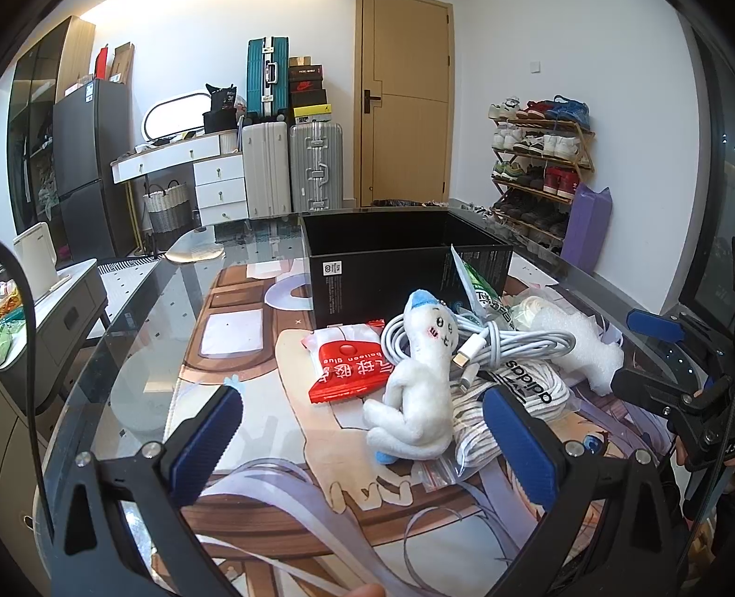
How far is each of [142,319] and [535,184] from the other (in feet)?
5.919

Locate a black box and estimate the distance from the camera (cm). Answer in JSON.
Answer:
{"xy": [403, 269], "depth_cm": 21.2}

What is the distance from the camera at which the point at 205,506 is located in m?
0.103

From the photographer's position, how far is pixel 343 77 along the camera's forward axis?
1812 millimetres

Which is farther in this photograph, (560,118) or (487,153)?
(487,153)

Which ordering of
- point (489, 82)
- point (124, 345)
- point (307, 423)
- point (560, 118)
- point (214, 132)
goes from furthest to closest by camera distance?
point (489, 82)
point (214, 132)
point (560, 118)
point (124, 345)
point (307, 423)

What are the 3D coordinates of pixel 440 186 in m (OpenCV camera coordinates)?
(0.712, -1.084, 2.578)

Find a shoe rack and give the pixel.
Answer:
(538, 161)

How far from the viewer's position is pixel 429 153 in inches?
93.36

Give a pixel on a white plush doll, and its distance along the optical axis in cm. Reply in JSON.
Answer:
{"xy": [419, 385], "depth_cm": 13.0}

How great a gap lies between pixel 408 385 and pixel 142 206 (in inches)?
95.12

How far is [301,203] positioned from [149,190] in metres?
1.290

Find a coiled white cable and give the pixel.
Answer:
(496, 341)

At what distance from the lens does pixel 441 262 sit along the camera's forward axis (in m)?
0.218

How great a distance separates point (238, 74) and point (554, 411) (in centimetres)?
245.7

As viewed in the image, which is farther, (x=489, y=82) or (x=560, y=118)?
(x=489, y=82)

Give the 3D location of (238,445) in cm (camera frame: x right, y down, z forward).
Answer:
(-7.6, 8.6, 14.0)

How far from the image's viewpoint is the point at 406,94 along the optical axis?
2.018 meters

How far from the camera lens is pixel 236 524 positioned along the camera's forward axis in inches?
3.86

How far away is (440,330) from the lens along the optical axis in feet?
0.489

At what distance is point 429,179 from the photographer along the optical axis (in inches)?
98.76

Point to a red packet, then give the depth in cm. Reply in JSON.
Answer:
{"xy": [349, 371], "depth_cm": 16.9}
